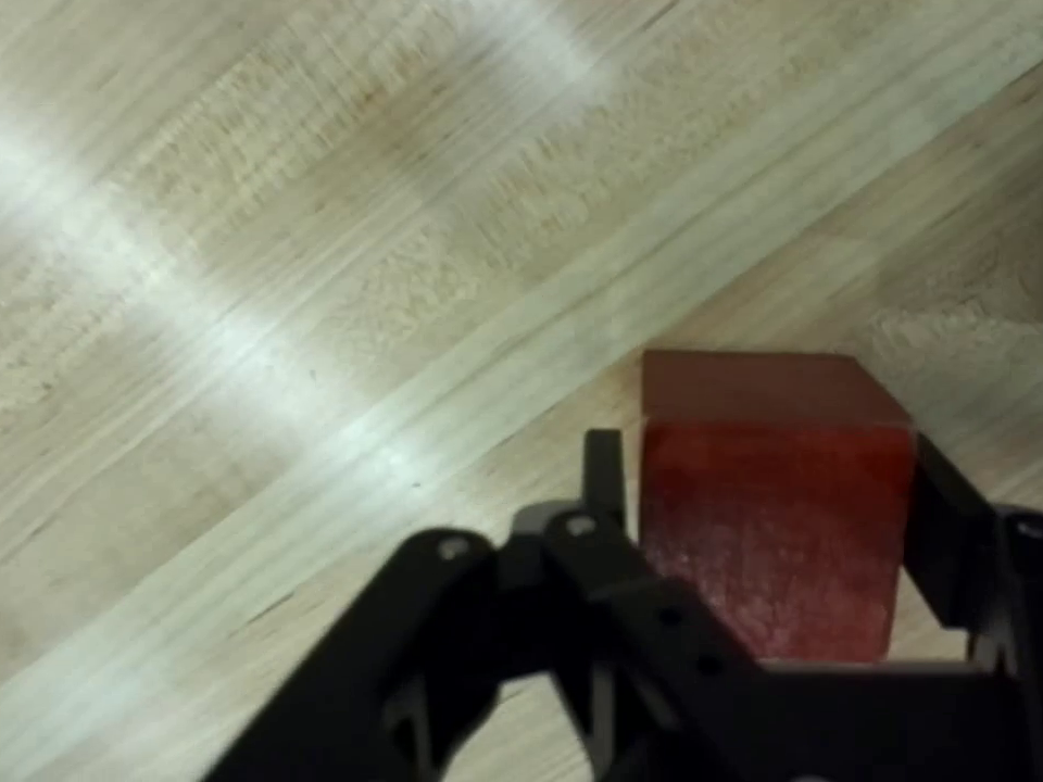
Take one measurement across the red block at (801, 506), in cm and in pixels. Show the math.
Physical span ~ 5.0 cm
Edge pixels: (639, 501), (908, 510)
Span in pixels = sqrt((908 - 639)**2 + (510 - 501)**2) = 269 px
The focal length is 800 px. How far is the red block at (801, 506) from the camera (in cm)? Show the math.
Distance = focal length * physical span / span in pixels = 800 * 5.0 / 269 = 14.9 cm
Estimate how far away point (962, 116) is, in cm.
17.4
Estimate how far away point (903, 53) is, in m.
0.171
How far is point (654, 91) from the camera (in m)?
0.176
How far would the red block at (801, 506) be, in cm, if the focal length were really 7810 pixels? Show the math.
Distance = focal length * physical span / span in pixels = 7810 * 5.0 / 269 = 145.2 cm
